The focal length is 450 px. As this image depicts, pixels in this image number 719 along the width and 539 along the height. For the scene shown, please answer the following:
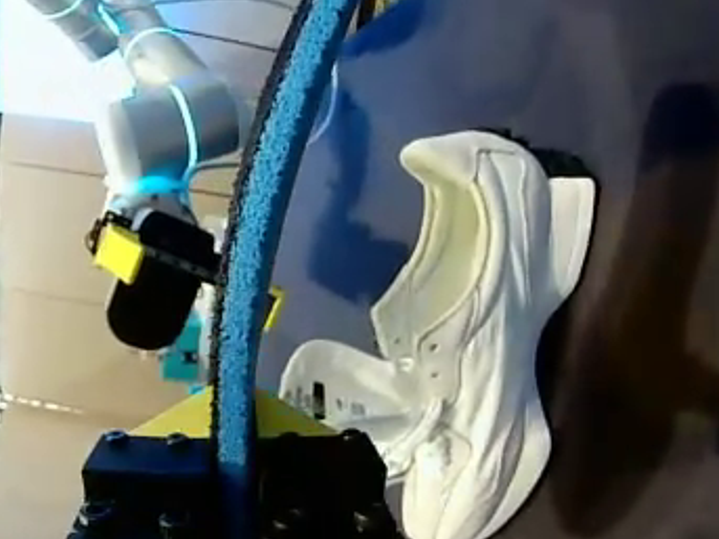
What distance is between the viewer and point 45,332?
2.117m

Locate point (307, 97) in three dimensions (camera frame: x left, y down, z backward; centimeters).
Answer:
(0.8, -2.7, -6.7)

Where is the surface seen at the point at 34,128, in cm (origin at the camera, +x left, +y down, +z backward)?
(159.6, -69.4, -169.6)

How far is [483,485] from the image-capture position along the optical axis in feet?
0.822

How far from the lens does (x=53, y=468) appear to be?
196.7cm

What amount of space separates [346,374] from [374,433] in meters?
0.048

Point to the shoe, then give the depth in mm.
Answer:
(472, 338), 233 mm

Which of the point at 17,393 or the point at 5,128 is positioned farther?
the point at 17,393

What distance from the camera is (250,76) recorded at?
2078 mm

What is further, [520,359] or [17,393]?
[17,393]

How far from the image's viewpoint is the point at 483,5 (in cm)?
36.0

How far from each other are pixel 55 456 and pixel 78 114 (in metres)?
2.020

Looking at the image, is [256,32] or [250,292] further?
[256,32]

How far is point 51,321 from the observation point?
2112 millimetres

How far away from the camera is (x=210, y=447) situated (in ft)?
0.257

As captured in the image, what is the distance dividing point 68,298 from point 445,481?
2.496 meters

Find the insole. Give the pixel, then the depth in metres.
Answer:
(260,191), 0.069 metres

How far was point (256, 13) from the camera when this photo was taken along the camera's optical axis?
6.480 feet

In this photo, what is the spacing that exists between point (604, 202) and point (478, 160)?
0.318 feet
